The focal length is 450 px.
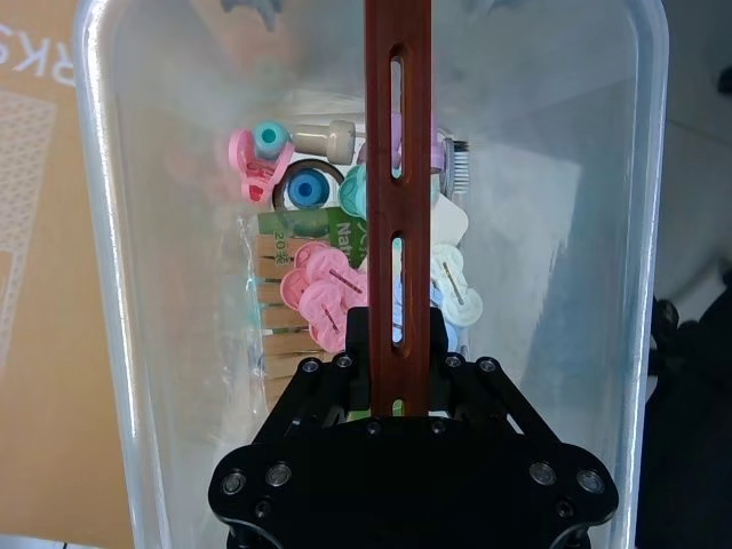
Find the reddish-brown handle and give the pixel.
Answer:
(397,173)

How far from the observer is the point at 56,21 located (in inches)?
17.19

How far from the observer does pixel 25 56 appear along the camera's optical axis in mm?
437

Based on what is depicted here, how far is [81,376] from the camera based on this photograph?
0.48m

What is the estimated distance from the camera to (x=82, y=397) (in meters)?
0.48

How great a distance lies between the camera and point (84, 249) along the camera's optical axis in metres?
0.46

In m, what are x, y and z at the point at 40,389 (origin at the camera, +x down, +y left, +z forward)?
(0.121, 0.344, 0.472)

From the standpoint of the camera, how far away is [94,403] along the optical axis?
482mm

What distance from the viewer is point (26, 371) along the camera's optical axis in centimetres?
46.9

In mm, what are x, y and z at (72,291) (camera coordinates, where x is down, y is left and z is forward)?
(16, 305, 466)

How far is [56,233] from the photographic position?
1.502 ft
